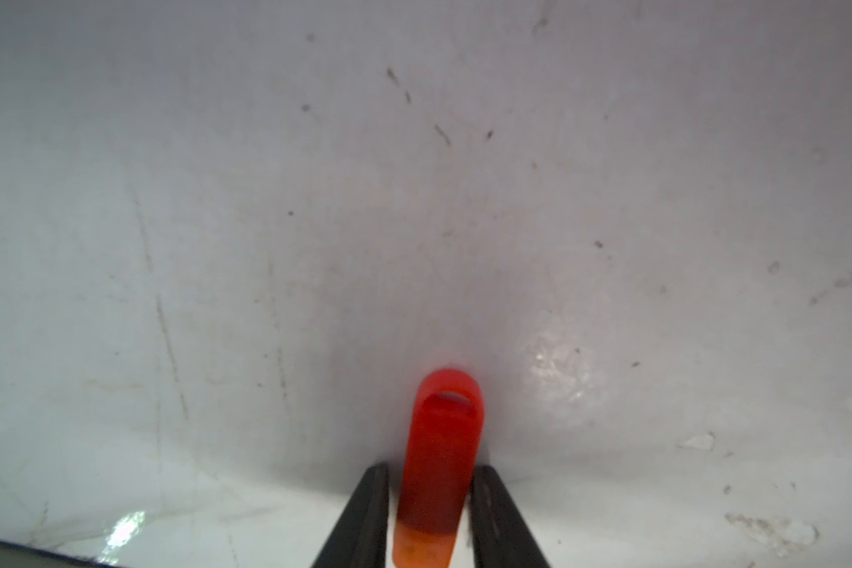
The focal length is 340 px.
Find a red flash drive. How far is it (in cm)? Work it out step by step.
Position in the image: (447, 412)
Edges: (403, 469), (471, 480)
Span in the image = √((471 - 403)² + (480 - 469)²) = 69 px
Real span ≈ 1.7 cm
Distance from the camera = focal length · real span / span in the image = 340 · 1.7 / 69 = 8.4 cm
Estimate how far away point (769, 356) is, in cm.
8.1
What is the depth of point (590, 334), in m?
0.080
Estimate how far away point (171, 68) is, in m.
0.061
